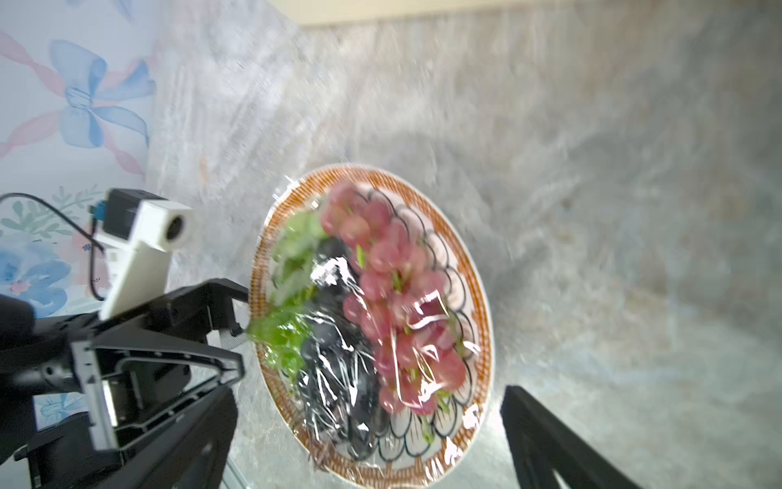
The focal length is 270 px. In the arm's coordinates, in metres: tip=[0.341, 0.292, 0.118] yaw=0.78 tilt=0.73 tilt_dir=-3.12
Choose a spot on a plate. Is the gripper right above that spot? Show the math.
Plate: at (414, 459)
Going straight down, the gripper lands at: (444, 342)
Error right in the picture ~ -0.021 m
Error up in the picture ~ -0.072 m
Picture right, in the arm's axes = (cos(yaw), sin(yaw)) = (cos(0.78), sin(0.78)) = (0.711, 0.703)
Picture up, in the arm's axes = (-sin(yaw), cos(yaw)) = (-0.703, 0.711)
Move = error right * picture right + error up * picture up = -0.021 * (0.711, 0.703) + (-0.072) * (-0.703, 0.711) = (0.036, -0.066) m
Goal = tip + move = (0.341, 0.292) + (0.036, -0.066) = (0.377, 0.226) m
Length of the move = sqrt(0.036**2 + (-0.066)**2) = 0.075 m
Lined up (within 0.02 m)? 0.075 >= 0.02, so no
